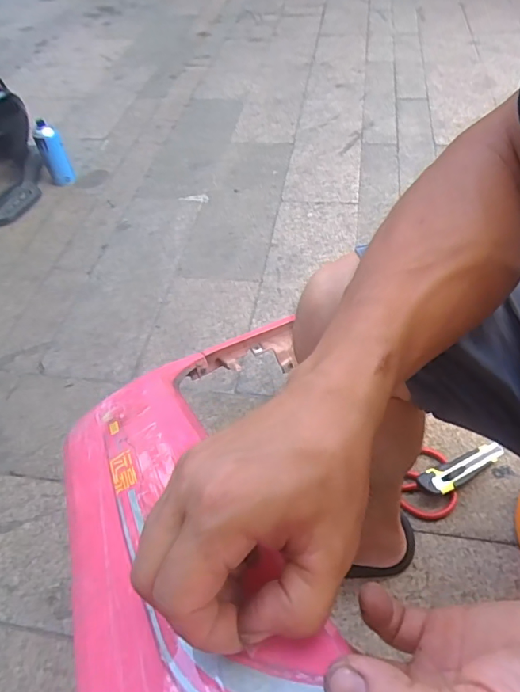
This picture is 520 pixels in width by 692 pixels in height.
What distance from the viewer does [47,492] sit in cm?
73.1

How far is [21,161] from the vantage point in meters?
1.16

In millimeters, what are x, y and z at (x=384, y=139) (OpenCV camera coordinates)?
(335, -557, 1276)

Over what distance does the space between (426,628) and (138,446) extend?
0.23m

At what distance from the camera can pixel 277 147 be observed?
1288 millimetres

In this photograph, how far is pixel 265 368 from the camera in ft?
2.79

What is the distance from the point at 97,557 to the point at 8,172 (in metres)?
1.17

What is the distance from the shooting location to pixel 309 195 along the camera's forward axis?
1.16 metres

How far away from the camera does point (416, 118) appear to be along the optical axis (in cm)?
134.8

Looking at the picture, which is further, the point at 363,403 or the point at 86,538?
the point at 86,538

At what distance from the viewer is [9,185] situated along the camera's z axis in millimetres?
1169

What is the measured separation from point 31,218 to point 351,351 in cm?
114.9

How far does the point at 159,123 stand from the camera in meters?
1.36

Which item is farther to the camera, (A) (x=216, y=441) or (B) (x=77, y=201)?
(B) (x=77, y=201)

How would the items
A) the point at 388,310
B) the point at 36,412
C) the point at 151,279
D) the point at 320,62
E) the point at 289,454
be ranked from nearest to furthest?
the point at 289,454 < the point at 388,310 < the point at 36,412 < the point at 151,279 < the point at 320,62

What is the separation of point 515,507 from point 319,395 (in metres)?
0.60

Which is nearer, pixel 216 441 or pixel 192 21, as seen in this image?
pixel 216 441

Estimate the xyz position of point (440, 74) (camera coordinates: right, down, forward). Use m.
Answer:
(0.572, -0.861, 1.500)

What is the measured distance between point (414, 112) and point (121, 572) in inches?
57.64

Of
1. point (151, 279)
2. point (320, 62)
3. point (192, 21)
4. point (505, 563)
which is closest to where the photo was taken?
point (505, 563)

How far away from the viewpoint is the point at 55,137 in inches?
45.56

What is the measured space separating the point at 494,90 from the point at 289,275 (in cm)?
96.4

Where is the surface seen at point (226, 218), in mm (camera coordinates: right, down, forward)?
(-80, -303, 1127)
